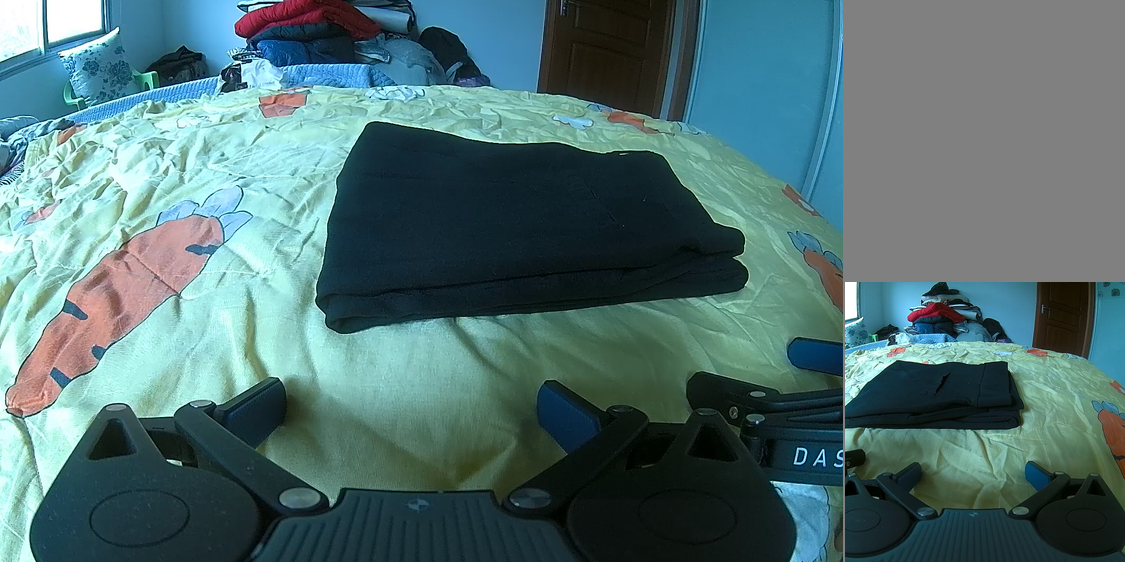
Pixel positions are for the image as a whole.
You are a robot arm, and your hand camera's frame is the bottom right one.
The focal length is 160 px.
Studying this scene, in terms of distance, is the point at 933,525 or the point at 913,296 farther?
the point at 913,296

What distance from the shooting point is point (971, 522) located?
0.050 metres

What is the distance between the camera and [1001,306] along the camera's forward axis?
1.956 metres

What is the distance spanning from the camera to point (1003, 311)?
2.004m

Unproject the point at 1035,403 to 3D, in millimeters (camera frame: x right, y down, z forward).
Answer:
(81, -31, 251)

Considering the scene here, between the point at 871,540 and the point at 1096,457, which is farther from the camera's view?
the point at 1096,457

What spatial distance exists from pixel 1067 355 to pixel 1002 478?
2.125 feet

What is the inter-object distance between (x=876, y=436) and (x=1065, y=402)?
0.300 metres

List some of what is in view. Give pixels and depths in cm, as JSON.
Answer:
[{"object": "brown door", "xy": [1064, 314], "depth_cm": 182.5}, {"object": "red jacket", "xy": [937, 311], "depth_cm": 147.1}]

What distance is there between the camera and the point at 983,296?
189.2cm

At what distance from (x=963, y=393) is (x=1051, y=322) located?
8.179 feet

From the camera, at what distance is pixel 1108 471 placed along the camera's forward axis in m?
0.141

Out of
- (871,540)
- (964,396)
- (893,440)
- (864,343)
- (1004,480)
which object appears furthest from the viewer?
(864,343)

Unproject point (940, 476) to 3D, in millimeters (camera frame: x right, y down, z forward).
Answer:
(-41, 51, 139)

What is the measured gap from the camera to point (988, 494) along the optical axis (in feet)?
0.415

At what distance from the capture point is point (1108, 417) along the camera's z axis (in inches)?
9.01

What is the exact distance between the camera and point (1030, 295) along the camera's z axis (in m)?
1.787

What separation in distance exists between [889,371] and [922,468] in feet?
0.857
